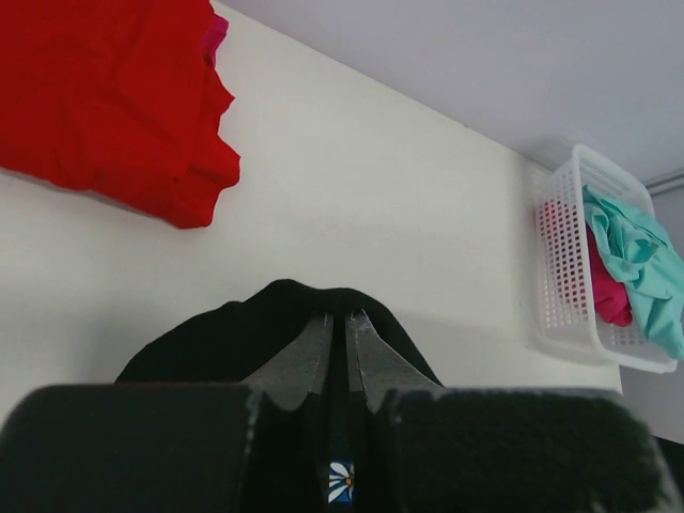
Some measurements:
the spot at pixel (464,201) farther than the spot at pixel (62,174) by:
31.9 centimeters
